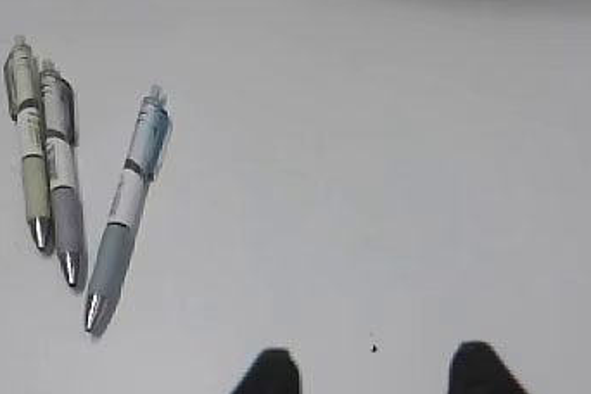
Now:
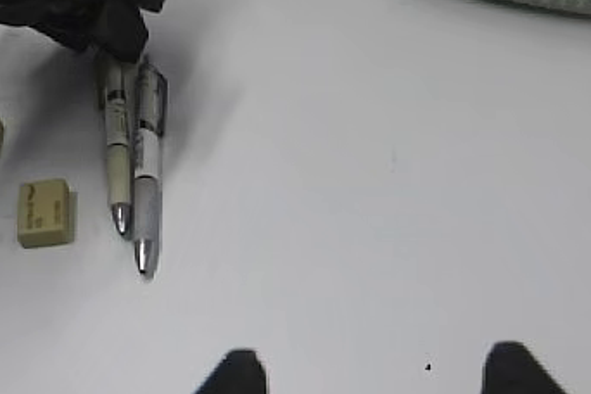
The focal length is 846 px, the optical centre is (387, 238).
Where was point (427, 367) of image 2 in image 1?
[373, 348]
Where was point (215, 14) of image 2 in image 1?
[119, 12]
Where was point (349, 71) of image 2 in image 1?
[264, 58]
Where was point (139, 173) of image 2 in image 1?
[54, 184]
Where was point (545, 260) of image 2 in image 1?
[478, 229]
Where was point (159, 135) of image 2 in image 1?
[71, 143]
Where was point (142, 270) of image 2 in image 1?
[72, 284]
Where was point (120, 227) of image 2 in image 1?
[39, 242]
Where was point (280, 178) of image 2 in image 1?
[204, 175]
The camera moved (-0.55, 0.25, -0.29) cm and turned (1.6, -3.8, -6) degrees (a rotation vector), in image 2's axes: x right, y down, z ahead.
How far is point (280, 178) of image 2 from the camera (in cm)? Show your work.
Same point in image 1: (204, 175)
Lens distortion: small
Corrected for the turn = (204, 175) rotated by (-1.6, 3.8, 6) degrees = (268, 184)
Disparity in x = 268 − 280 = -12 px
Pixels from centre = 268 − 387 = -119 px
Depth = (focal length × move right − pixels from centre × move ahead) ÷ disparity = (846 × (-0.55) − (-119) × (-0.29)) ÷ (-12) = (-465.3 − 34.51) ÷ (-12) = -499.81 ÷ (-12) = 41.7 cm
